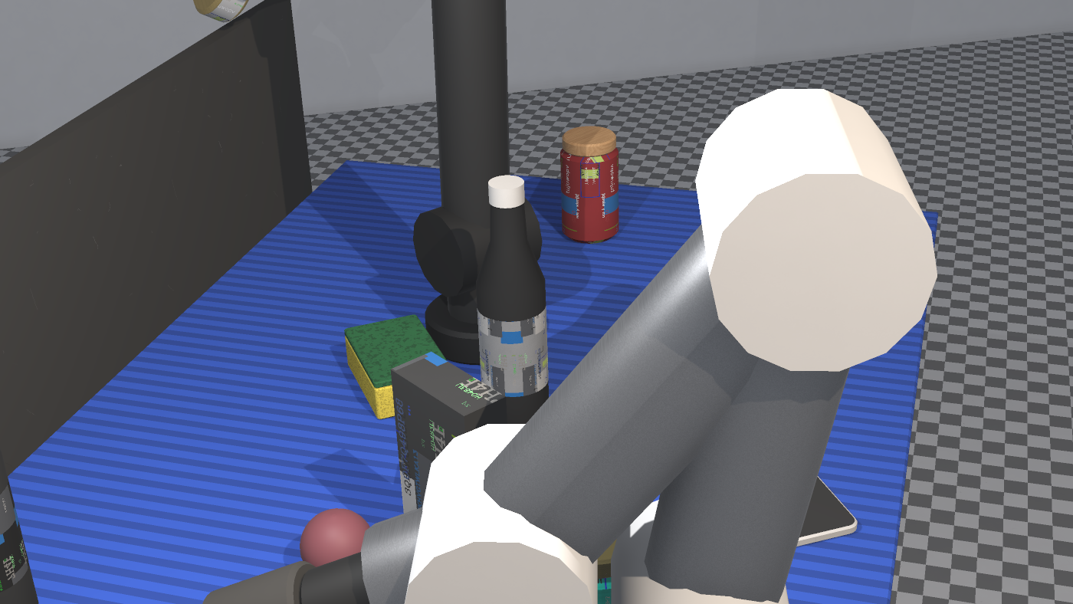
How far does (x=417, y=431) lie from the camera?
1029mm

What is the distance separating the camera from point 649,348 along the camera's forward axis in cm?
70.4

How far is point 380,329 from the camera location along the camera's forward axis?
1368 mm

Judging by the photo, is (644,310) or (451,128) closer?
(644,310)

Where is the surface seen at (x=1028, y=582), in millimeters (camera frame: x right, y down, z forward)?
(864, 492, 2512)

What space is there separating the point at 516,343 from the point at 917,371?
1.304 feet

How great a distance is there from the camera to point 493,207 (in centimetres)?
119.1

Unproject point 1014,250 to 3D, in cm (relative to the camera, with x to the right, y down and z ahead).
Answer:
(122.6, -13.3, 367.0)

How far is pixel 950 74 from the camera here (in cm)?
487.0

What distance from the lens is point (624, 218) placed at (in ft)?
5.492

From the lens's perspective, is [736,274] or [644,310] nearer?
[736,274]

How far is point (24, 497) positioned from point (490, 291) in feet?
1.413

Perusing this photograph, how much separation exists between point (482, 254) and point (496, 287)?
0.426 ft

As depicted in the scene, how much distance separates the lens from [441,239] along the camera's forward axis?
4.398 ft

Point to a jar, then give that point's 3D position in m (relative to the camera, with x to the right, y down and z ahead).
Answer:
(589,184), at (0.059, -0.130, 1.575)

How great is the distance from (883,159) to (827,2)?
4.497m

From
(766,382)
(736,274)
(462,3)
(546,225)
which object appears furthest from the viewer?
(546,225)

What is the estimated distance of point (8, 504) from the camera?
1.026 meters
